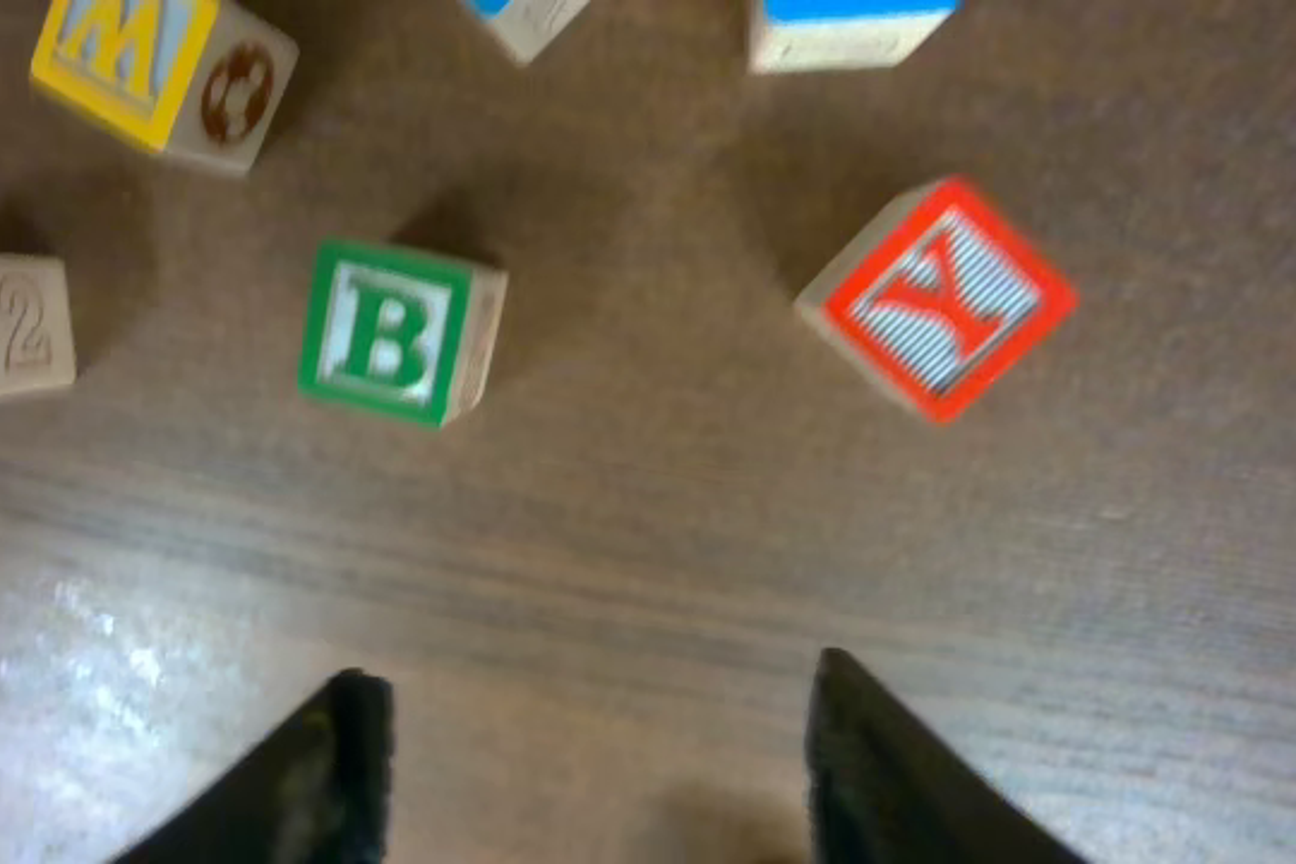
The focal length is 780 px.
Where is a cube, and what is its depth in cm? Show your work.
Location: (404, 303)
Edges: (381, 412), (416, 252)
Span in the image = sqrt((416 - 381)**2 + (412 - 252)**2) = 164 px
Actual span ~ 3.0 cm
Distance = focal length * actual span / span in the image = 780 * 3.0 / 164 = 14.3 cm
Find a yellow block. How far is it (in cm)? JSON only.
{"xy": [87, 63], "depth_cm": 14.3}
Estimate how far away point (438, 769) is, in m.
0.196
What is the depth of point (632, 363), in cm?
17.0
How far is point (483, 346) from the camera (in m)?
0.161
